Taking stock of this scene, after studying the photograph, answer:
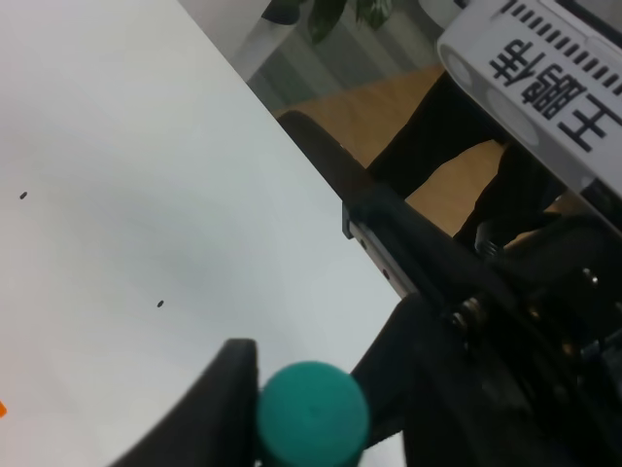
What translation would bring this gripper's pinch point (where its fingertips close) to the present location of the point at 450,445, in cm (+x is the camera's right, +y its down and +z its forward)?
(1.7, 0.2, -3.2)

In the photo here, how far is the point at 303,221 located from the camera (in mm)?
633

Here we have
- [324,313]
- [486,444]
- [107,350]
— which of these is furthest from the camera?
[324,313]

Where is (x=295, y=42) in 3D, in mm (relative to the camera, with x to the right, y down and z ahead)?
(-88, -836, 2544)

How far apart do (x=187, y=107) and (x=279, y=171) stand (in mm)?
119

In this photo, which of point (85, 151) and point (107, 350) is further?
point (85, 151)

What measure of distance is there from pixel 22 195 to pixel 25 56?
149mm

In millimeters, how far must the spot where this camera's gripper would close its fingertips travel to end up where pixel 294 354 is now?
398

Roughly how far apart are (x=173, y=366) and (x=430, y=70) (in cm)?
333.5

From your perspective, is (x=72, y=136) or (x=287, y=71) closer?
(x=72, y=136)

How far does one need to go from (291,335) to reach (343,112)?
205.4 centimetres

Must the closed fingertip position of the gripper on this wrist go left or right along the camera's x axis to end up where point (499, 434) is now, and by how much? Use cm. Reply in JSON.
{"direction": "right", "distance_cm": 2.3}

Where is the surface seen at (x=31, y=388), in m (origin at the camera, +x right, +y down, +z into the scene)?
(-0.171, 0.091, 0.358)

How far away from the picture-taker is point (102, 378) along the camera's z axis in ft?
1.28

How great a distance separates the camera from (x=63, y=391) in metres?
0.37

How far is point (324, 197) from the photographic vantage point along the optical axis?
0.68m

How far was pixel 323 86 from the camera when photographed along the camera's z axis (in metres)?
2.49

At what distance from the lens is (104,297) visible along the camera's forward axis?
1.394ft

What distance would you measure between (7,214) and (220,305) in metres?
0.17

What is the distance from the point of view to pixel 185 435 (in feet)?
0.28

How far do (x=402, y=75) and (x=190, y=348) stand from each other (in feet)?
9.58

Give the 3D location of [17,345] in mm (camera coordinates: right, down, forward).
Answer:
(-184, 67, 367)

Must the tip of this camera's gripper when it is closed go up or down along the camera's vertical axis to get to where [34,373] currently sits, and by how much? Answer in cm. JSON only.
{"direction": "down", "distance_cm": 5.3}

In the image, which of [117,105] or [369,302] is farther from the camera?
[369,302]

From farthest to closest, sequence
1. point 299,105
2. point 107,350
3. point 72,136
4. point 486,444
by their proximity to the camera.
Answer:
point 299,105 > point 72,136 > point 107,350 > point 486,444

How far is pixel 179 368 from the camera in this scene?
1.419 ft

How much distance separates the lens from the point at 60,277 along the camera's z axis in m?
0.41
